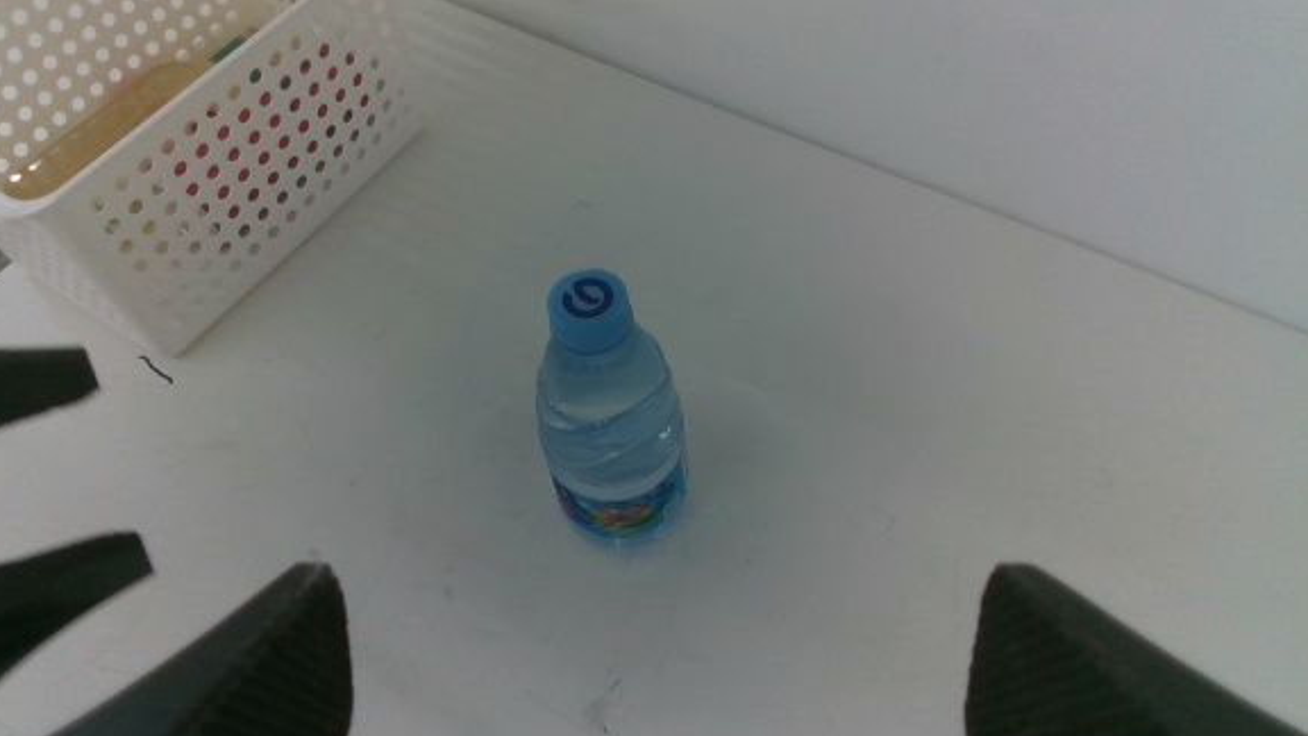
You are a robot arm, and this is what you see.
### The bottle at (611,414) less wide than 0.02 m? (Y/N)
N

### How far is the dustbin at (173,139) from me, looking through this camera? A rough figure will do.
0.51 m

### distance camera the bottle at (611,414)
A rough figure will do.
0.41 m

